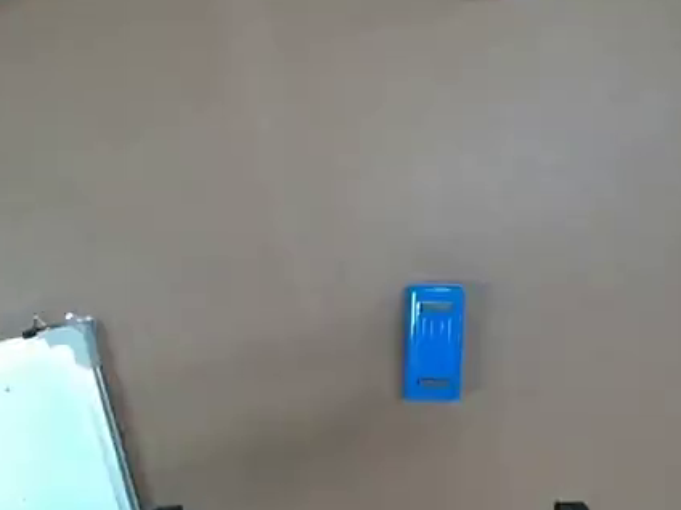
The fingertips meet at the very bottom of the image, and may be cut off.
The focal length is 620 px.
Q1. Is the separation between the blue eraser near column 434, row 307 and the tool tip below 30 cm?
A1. no

